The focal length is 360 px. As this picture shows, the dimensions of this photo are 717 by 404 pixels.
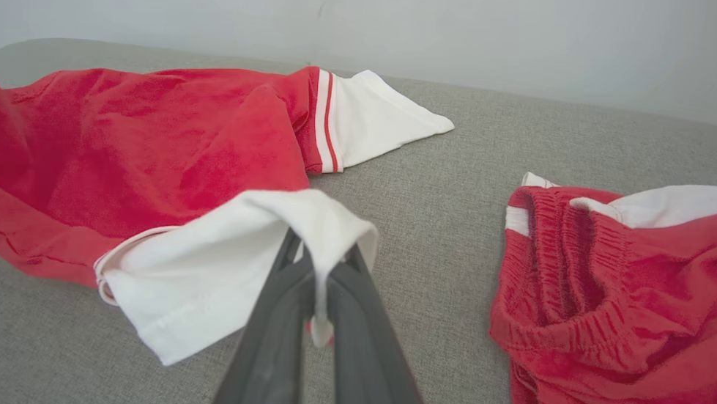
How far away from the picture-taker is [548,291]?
0.627ft

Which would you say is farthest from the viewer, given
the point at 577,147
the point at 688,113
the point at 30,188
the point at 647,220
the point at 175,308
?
the point at 688,113

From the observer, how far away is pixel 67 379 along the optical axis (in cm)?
18.5

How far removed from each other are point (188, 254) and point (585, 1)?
0.500m

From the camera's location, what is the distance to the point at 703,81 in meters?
0.436

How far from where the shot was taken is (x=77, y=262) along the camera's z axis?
17.9 cm

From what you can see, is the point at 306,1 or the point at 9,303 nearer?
the point at 9,303

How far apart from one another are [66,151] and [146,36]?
1.602ft

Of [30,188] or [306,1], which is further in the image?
[306,1]

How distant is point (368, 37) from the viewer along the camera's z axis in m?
0.516

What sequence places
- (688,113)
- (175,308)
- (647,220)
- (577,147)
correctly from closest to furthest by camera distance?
(175,308) < (647,220) < (577,147) < (688,113)

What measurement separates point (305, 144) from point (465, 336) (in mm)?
169

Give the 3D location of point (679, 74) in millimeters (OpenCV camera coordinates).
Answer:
(385, -153, 438)

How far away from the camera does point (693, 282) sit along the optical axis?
0.587ft

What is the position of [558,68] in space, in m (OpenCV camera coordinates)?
(0.260, -0.174, 0.475)

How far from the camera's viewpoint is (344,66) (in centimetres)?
56.1

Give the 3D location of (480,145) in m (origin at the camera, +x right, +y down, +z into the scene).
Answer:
(0.098, -0.046, 0.296)

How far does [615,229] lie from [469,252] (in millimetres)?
75

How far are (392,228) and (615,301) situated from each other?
0.120 metres

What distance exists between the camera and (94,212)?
9.46 inches

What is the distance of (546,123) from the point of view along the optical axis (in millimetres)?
325

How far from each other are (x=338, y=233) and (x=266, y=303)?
0.023m
